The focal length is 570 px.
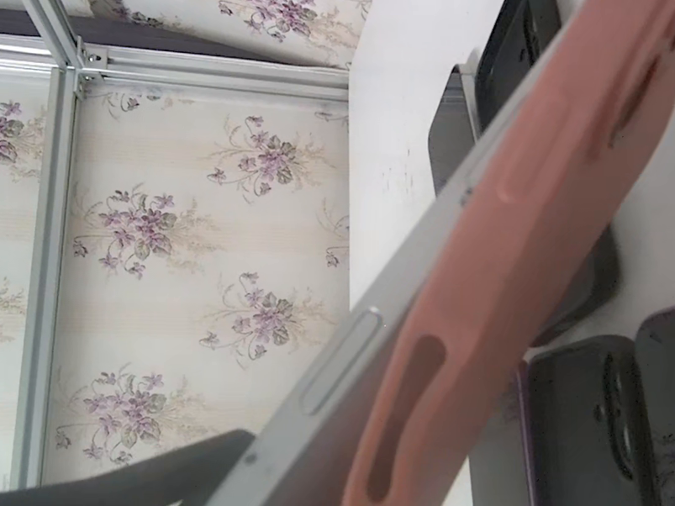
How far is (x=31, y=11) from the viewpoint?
67.6 cm

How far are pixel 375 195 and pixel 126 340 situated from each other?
1.281ft

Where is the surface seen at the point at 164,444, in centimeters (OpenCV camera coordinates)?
(-22.3, 23.3, 73.6)

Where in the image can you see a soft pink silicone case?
(463,313)

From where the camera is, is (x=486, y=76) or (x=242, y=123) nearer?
(x=486, y=76)

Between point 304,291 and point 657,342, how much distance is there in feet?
2.155

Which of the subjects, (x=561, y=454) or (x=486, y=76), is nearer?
(x=561, y=454)

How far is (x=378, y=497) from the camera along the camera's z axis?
0.239 feet

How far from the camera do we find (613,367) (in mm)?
189

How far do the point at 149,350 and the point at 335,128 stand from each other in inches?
15.71

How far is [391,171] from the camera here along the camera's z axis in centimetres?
53.0

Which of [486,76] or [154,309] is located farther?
[154,309]

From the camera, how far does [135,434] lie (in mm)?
732

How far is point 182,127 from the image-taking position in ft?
2.700

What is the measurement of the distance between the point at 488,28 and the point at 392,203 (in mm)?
223

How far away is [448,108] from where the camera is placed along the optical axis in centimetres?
35.2

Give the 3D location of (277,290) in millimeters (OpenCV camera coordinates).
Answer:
(-82, 50, 799)

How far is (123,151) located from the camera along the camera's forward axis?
0.802 meters
